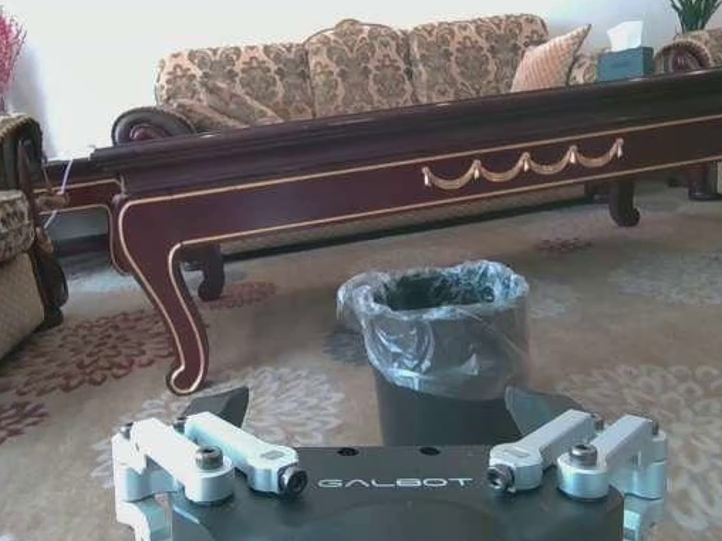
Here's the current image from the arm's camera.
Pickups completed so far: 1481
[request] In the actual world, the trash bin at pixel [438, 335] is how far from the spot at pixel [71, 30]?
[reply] 2.97 meters
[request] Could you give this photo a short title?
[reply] Robot gripper in a living room
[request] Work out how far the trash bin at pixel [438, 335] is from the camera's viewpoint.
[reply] 0.67 meters
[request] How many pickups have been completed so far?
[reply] 1481 pickups
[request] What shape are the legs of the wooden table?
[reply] They are curved, in a flowing S-like shape.
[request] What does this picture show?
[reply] A robot gripper is facing a lined trash bin on a patterned carpet, with a dark wooden table and a floral sofa behind it.
